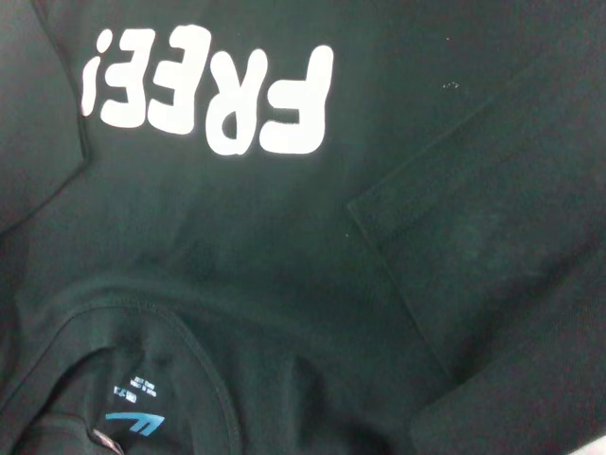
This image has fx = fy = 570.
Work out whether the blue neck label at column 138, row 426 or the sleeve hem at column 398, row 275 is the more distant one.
the blue neck label
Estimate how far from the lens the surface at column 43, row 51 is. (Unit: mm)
Approximately 362 millimetres.
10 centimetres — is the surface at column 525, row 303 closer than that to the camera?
no
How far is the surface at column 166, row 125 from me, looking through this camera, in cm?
30 centimetres or so.
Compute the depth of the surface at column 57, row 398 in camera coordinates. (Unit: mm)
Maybe 334 millimetres.
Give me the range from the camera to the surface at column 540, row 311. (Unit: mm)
193 millimetres from the camera.
